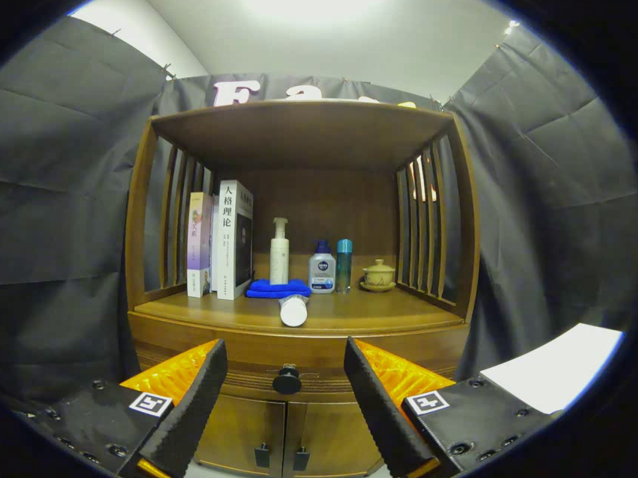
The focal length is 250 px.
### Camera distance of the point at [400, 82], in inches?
Approximately 62.9 in.

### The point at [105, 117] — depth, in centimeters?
The depth is 60.2 cm.

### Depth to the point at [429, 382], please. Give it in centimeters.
The camera is 8.5 cm from the point at [429, 382].

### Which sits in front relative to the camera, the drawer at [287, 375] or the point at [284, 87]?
The drawer at [287, 375] is the nearer one.

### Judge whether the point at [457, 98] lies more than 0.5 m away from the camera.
Yep

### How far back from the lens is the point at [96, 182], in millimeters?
Approximately 615 mm.

